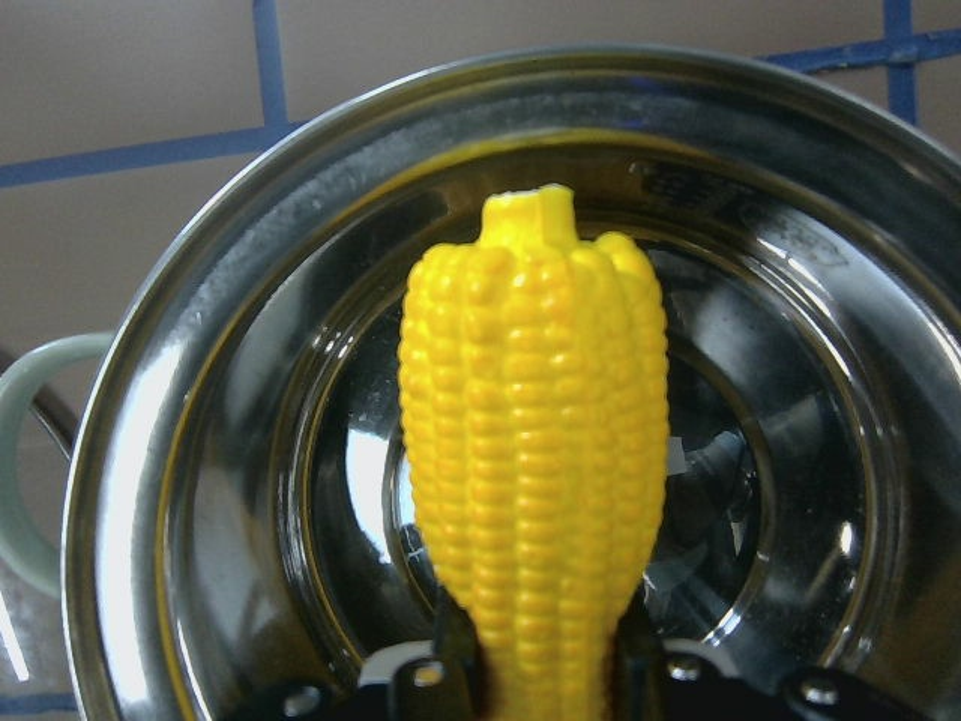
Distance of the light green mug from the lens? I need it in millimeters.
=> 177 mm
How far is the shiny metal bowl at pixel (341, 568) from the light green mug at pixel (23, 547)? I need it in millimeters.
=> 95 mm
